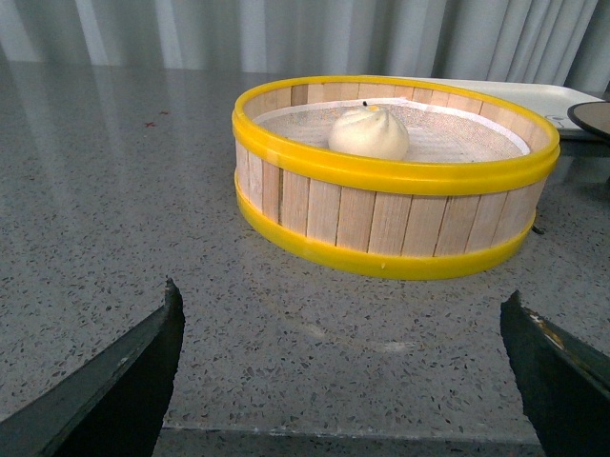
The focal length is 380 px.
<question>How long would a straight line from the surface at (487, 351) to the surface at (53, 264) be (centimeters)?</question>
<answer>~23.0 cm</answer>
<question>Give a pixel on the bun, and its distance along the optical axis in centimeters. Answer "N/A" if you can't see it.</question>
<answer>(369, 132), 25.5 cm</answer>
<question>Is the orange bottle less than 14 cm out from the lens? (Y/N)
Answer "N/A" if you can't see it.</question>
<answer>N/A</answer>
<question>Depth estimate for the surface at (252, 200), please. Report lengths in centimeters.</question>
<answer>~24.0 cm</answer>
